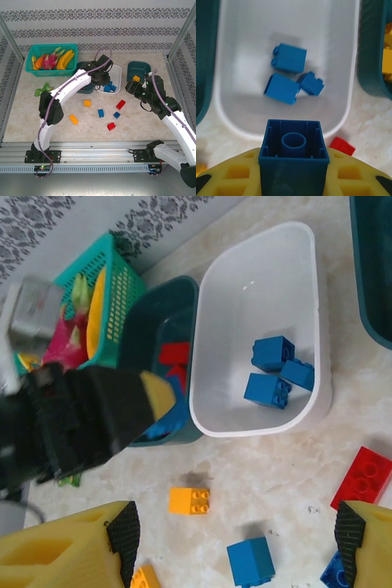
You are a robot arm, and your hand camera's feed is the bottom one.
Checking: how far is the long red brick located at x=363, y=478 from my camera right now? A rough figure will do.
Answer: It's roughly 29cm from the lens.
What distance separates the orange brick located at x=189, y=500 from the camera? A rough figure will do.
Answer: Around 39cm.
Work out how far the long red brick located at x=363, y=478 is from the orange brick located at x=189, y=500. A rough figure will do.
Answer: The distance is about 21cm.
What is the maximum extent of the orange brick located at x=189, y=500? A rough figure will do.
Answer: Around 5cm, longest side.
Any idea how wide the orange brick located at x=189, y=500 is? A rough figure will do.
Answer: About 3cm, judging by the image.
